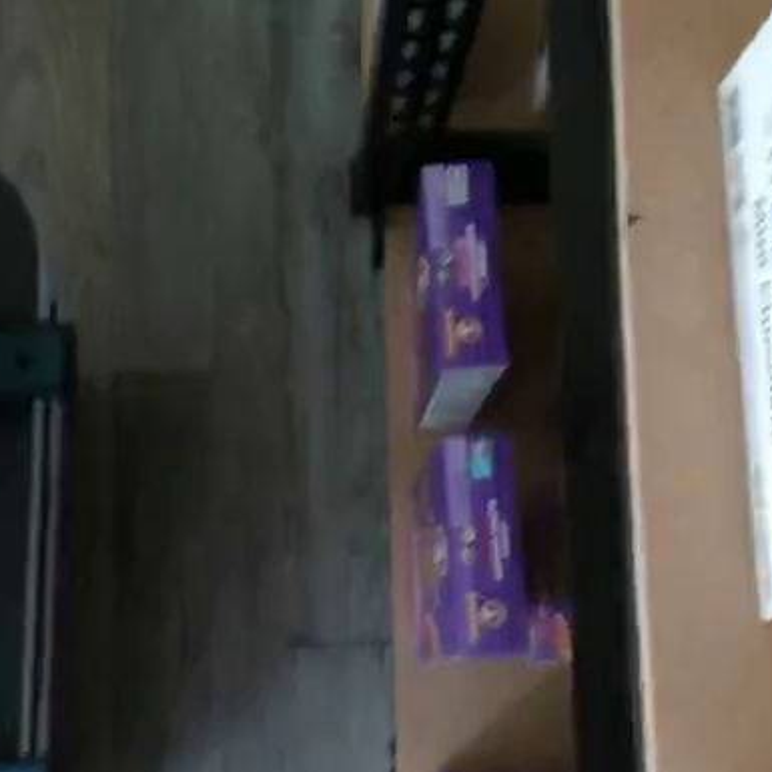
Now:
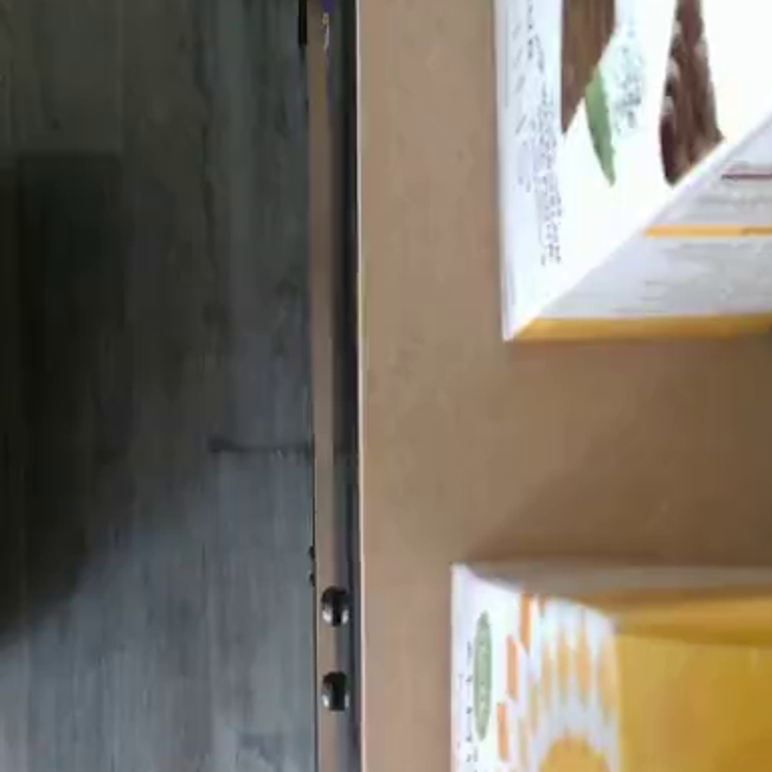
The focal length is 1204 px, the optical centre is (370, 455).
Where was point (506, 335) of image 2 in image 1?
[766, 616]
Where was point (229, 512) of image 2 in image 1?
[308, 707]
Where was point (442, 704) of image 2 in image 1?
out of view
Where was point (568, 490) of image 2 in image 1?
out of view
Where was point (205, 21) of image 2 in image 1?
[286, 250]
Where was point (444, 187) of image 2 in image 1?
[706, 494]
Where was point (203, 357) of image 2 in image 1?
[283, 557]
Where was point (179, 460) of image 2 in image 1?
[260, 656]
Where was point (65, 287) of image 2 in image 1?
[154, 492]
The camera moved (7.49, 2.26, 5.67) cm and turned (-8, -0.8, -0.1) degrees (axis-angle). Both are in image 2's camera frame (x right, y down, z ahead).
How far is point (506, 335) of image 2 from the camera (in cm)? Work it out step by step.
Same point in image 1: (766, 616)
Lens distortion: small
Corrected for the turn = (766, 616) rotated by (8, 0.8, 0.1) degrees = (781, 448)
Shift in x = 781 - 506 = 275 px
Pixels from centre = 781 - 370 = 411 px
Depth = (focal length · move right - pixels from centre · move ahead) / shift = (1204 · 7.49 - 411 · 5.67) / 275 = (9017.96 - 2330.37) / 275 = 6687.59 / 275 = 24.3 cm
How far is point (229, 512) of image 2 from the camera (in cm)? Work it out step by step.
Same point in image 1: (308, 707)
Lens distortion: small
Corrected for the turn = (308, 707) rotated by (8, 0.8, 0.1) degrees = (326, 535)
Shift in x = 326 - 229 = 97 px
Pixels from centre = 326 - 370 = -44 px
Depth = (focal length · move right - pixels from centre · move ahead) / shift = (1204 · 7.49 - (-44) · 5.67) / 97 = (9017.96 - (-249.48)) / 97 = 9267.44 / 97 = 95.5 cm
